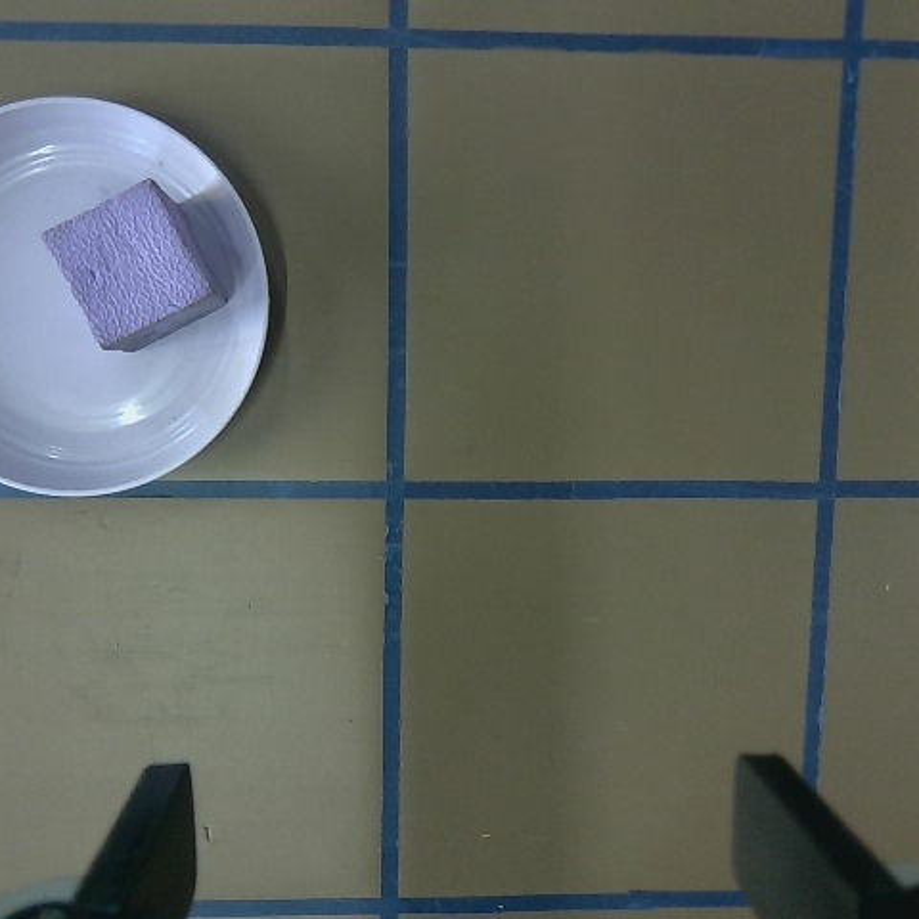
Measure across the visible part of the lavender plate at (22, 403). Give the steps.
True size ~ 20.0 cm
Opposite edges: (68, 98), (68, 496)
Size in pixels = 496 - 98 = 398 px
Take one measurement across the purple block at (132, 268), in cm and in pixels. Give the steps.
True size ~ 6.0 cm
Opposite edges: (75, 298), (191, 239)
Size in pixels = sqrt((191 - 75)**2 + (298 - 239)**2) = 130 px
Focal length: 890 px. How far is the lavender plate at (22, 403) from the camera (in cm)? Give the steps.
Depth = focal length * true size / size in pixels = 890 * 20.0 / 398 = 44.7 cm
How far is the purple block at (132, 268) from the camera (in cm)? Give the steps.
Depth = focal length * true size / size in pixels = 890 * 6.0 / 130 = 41.1 cm
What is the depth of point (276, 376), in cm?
47.6
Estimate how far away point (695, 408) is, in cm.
48.5
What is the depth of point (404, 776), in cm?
49.6
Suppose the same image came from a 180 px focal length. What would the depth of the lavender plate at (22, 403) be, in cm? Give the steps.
Depth = focal length * true size / size in pixels = 180 * 20.0 / 398 = 9.0 cm
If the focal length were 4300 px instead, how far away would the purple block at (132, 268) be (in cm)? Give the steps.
Depth = focal length * true size / size in pixels = 4300 * 6.0 / 130 = 198.5 cm
